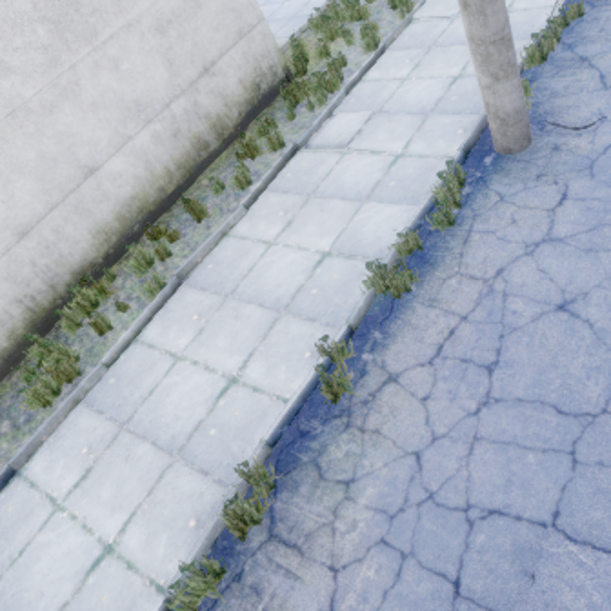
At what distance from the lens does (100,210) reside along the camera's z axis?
30.4 feet

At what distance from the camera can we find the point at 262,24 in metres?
10.7

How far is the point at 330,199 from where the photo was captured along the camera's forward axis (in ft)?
27.1

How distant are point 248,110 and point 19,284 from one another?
502cm

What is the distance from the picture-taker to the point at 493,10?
19.4 ft

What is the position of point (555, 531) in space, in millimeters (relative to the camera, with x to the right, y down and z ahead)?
(1843, 1643, 4198)

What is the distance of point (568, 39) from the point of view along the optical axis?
833cm

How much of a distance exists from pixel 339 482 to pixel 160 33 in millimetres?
7630

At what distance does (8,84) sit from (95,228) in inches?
89.7

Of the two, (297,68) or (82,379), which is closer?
(82,379)

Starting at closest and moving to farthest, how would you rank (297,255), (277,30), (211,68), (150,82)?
(297,255) < (150,82) < (211,68) < (277,30)

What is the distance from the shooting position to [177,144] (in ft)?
32.7

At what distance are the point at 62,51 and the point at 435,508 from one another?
25.4ft

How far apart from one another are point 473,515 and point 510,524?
29 centimetres

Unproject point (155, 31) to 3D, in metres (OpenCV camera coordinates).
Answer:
(-2.34, -4.37, 9.25)

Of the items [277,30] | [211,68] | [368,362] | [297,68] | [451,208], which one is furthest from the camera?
[277,30]

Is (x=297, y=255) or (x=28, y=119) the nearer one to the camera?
(x=297, y=255)

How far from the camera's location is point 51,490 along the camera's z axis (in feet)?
22.5

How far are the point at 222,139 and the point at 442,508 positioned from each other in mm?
7953

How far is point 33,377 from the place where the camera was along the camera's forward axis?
7.72 metres

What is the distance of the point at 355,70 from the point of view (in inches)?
420

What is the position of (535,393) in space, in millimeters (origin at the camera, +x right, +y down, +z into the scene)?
(2031, 761, 4977)

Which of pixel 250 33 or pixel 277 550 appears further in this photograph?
pixel 250 33
